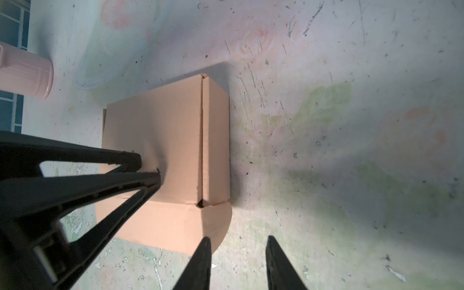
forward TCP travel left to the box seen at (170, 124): 7.2 centimeters
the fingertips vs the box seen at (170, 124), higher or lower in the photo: lower
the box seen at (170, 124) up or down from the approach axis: up
